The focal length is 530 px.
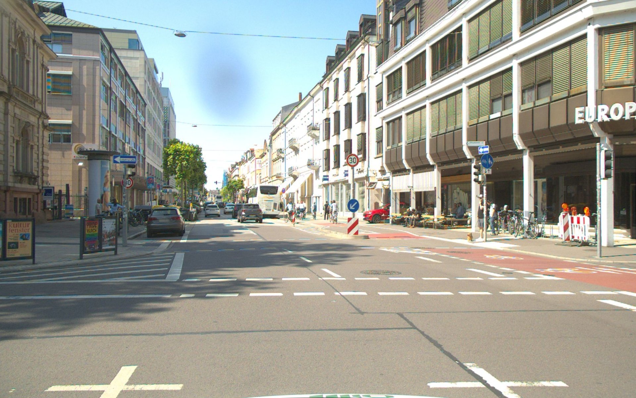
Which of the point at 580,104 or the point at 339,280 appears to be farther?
the point at 580,104

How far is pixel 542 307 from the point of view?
7.48 metres

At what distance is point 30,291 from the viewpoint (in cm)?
907

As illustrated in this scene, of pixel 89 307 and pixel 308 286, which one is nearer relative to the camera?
pixel 89 307

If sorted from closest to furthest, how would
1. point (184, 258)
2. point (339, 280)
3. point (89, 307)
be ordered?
point (89, 307), point (339, 280), point (184, 258)

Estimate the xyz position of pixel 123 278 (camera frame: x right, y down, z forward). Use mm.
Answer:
(-3909, 1550, 10487)

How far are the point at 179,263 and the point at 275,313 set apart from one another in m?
7.08

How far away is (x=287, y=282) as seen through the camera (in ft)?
32.4

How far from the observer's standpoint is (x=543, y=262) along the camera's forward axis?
46.3ft

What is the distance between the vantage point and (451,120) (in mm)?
29846

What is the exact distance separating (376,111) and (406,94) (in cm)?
817

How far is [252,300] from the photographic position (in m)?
8.04

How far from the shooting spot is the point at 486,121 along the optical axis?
84.8ft

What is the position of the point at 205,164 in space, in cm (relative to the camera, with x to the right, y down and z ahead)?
(-1187, -297, 5380)

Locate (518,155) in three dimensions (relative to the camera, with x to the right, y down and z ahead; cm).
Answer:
(883, -175, 2418)

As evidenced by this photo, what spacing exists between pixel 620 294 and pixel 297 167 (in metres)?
69.3

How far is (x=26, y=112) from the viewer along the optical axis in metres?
30.9

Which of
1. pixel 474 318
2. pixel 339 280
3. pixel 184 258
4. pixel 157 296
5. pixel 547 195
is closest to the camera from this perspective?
pixel 474 318

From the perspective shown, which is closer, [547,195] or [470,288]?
[470,288]

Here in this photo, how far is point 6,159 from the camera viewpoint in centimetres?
2806

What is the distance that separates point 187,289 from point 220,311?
2.13 metres

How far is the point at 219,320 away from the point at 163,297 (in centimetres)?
212

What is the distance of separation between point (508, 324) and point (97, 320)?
5097 millimetres
